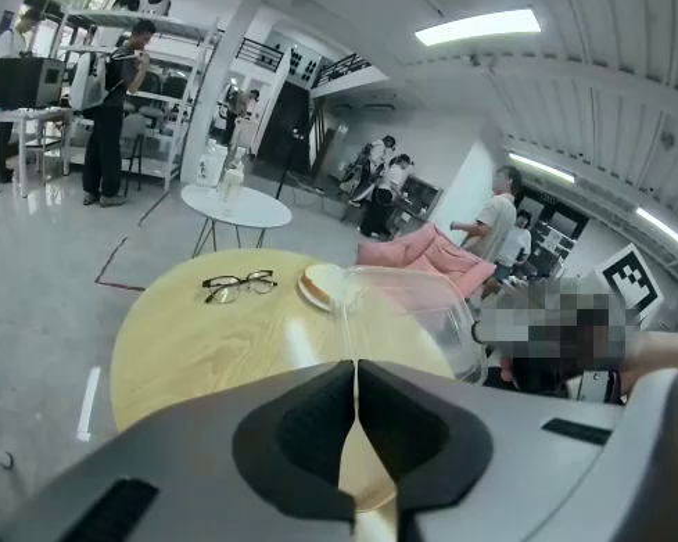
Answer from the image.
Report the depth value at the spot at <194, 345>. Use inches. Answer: 9.7 in.
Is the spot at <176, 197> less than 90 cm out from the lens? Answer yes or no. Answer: No.
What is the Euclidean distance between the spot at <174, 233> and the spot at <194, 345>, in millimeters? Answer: 1775 mm.
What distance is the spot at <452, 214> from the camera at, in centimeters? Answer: 349.6 cm.
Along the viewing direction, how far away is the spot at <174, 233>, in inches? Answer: 59.2 in.
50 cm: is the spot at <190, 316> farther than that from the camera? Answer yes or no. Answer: No.
